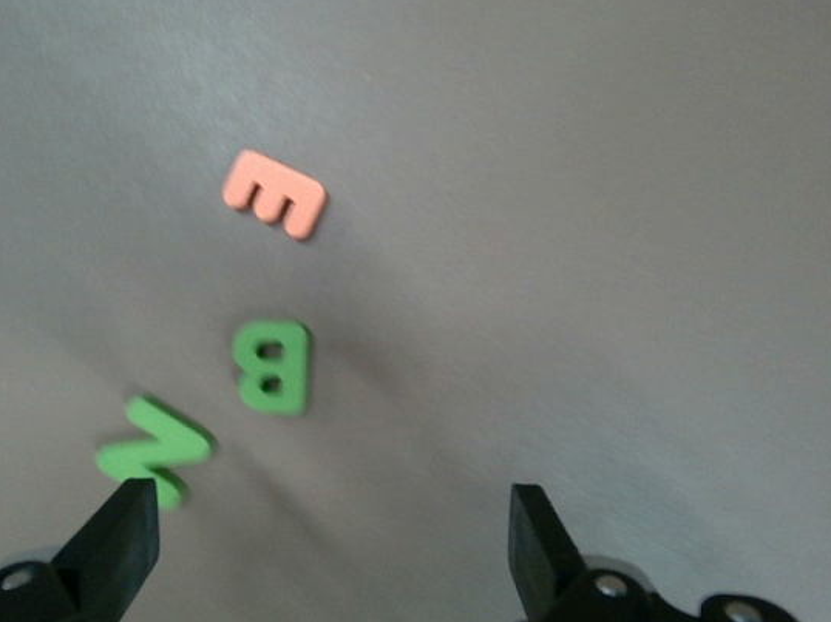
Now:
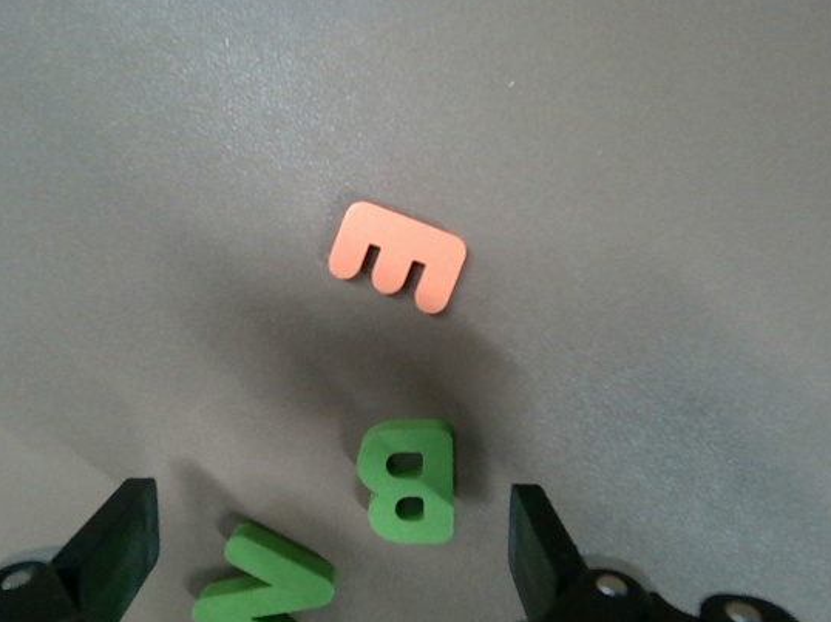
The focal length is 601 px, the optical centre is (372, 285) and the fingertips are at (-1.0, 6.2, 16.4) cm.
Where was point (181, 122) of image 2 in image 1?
[123, 84]
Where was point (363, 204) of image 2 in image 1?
[252, 153]
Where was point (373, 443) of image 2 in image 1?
[246, 335]
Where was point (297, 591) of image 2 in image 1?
[179, 446]
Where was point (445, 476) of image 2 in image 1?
[300, 362]
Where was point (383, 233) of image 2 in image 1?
[265, 176]
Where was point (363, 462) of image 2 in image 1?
[237, 347]
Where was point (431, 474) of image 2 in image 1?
[289, 360]
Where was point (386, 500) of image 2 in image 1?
[253, 377]
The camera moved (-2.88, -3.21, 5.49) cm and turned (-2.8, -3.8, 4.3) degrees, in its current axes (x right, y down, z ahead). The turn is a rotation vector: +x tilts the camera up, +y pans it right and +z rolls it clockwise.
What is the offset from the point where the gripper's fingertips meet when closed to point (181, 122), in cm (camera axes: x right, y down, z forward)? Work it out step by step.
Match in image 1: (123, 84)
Lens distortion: small
With the camera's turn undone = (123, 84) rotated by (2.8, 3.8, -4.3) degrees = (150, 74)
Shift in y = 74 − 122 = -48 px
Pixels from centre = 74 − 285 = -211 px
Depth = (focal length × move down − pixels from centre × move ahead) ÷ shift = (601 × (-3.21) − (-211) × 5.49) ÷ (-48) = (-1929.21 − (-1158.39)) ÷ (-48) = -770.82 ÷ (-48) = 16.1 cm
Right of the camera = (x − centre x) × depth ÷ focal length = (181 − 372) × 16.1 ÷ 601 = -5.1 cm
Down from the camera = (y − centre y) × depth ÷ focal length = (122 − 285) × 16.1 ÷ 601 = -4.4 cm
Offset = (right, down, depth) − fingertips = (-5.1, -4.4, 16.1) − (-1.0, 6.2, 16.4) = (-4.1, -10.6, -0.3) cm
Would closing now pinch that exact spot? no
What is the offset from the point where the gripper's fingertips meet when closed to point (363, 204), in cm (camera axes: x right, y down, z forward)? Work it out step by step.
Match in image 1: (252, 153)
Lens distortion: small
With the camera's turn undone = (252, 153) rotated by (2.8, 3.8, -4.3) degrees = (281, 132)
Shift in x = 281 − 363 = -82 px
Pixels from centre = 281 − 372 = -91 px
Depth = (focal length × move right − pixels from centre × move ahead) ÷ shift = (601 × (-2.88) − (-91) × 5.49) ÷ (-82) = (-1730.88 − (-499.59)) ÷ (-82) = -1231.29 ÷ (-82) = 15.0 cm
Right of the camera = (x − centre x) × depth ÷ focal length = (363 − 372) × 15.0 ÷ 601 = -0.2 cm
Down from the camera = (y − centre y) × depth ÷ focal length = (204 − 285) × 15.0 ÷ 601 = -2.0 cm
Offset = (right, down, depth) − fingertips = (-0.2, -2.0, 15.0) − (-1.0, 6.2, 16.4) = (0.8, -8.2, -1.4) cm
Would closing now pinch that exact spot? no
